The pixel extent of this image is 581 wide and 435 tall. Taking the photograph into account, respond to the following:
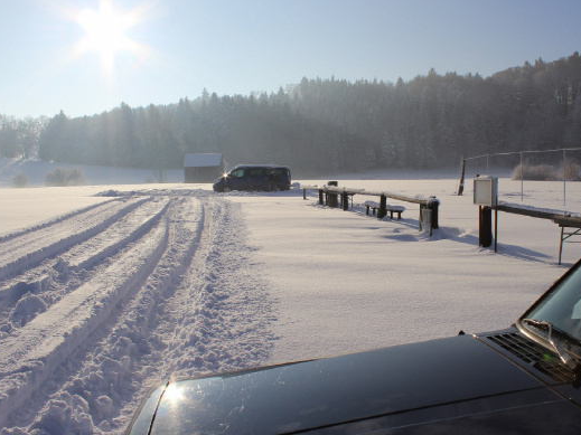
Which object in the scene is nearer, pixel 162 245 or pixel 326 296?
pixel 326 296

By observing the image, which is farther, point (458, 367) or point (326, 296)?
point (326, 296)

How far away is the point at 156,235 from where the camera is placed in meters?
11.5

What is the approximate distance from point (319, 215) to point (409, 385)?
1517cm

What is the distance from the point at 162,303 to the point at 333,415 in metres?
4.80

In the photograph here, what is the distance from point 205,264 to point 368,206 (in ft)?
29.8

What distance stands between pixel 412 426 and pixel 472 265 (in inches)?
275

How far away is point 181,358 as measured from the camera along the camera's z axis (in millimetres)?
4203

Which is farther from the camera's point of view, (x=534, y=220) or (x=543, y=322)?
(x=534, y=220)

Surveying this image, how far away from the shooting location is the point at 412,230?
12.2 meters

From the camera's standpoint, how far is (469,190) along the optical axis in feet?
106

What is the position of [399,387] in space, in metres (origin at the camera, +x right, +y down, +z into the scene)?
(0.40, 0.62, 1.73)

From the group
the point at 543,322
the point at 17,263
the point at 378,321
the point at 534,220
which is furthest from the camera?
the point at 534,220

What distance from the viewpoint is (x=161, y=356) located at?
4362 millimetres

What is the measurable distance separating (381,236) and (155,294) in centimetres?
658

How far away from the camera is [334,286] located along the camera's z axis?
6.79 meters

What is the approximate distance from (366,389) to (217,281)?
18.2ft

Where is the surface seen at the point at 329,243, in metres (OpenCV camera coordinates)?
(0.89, 0.58, 10.78)

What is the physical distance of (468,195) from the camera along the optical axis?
90.4 feet

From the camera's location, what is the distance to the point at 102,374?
396 centimetres

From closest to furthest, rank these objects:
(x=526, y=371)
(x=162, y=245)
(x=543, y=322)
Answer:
(x=526, y=371)
(x=543, y=322)
(x=162, y=245)

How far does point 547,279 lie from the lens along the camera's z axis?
671 cm

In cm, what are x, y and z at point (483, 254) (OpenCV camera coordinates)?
(363, 70, 882)
